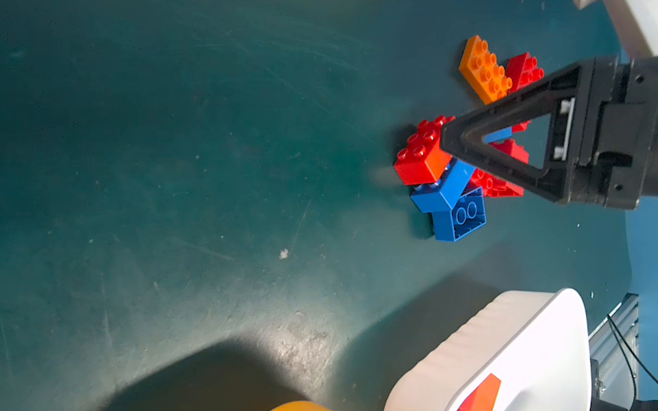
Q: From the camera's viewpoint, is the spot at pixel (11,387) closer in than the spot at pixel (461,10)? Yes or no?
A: Yes
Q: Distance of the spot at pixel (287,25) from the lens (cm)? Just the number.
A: 23.1
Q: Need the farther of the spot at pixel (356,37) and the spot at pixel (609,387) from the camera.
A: spot at pixel (609,387)
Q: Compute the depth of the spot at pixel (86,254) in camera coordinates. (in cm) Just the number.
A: 17.1
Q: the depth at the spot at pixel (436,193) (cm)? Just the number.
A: 27.6
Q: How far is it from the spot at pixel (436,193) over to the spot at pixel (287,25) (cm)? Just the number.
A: 14.8
